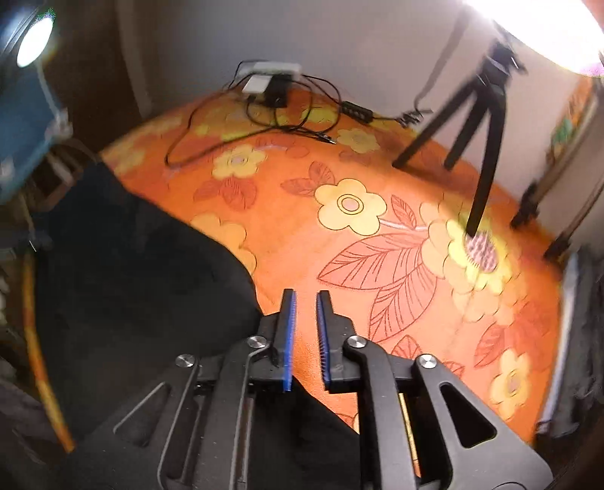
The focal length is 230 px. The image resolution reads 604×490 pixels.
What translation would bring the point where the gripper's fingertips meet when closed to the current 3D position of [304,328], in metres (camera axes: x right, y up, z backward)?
(0.001, -0.023, -0.019)

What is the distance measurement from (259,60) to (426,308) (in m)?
0.532

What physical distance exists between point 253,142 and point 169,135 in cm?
16.0

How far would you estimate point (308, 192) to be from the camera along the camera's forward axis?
220mm

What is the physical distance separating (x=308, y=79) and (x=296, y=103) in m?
0.076

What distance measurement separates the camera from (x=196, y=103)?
0.382 meters

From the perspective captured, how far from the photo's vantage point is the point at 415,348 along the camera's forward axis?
137 mm

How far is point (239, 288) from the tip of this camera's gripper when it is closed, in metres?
0.053

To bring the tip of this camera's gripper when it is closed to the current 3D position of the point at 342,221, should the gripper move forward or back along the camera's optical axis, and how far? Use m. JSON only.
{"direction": "forward", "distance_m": 0.072}

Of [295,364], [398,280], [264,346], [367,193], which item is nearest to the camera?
[264,346]

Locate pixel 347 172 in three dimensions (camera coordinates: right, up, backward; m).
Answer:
(0.049, 0.070, -0.239)

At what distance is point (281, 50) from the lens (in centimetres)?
34.2

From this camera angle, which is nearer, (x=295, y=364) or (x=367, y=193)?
(x=295, y=364)

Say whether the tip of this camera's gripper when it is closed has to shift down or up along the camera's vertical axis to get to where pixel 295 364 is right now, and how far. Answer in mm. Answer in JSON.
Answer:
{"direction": "down", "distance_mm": 43}

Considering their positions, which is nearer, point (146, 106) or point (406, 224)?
point (406, 224)

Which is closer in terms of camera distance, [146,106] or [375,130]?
[375,130]

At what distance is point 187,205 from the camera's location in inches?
8.39

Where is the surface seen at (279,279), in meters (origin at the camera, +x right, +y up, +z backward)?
(-0.016, -0.029, -0.169)

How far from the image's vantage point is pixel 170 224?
0.623 feet

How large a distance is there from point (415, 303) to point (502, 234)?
0.519 ft

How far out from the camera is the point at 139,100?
1078 mm

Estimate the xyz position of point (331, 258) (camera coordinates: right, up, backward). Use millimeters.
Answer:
(23, -15, -179)

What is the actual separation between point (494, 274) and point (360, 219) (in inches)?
5.81

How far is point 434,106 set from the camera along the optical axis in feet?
0.843

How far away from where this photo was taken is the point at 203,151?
26.7 cm

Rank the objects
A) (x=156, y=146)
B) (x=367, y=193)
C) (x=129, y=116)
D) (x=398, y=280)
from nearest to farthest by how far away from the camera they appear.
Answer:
(x=398, y=280) < (x=367, y=193) < (x=156, y=146) < (x=129, y=116)

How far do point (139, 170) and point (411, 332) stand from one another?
1.187 ft
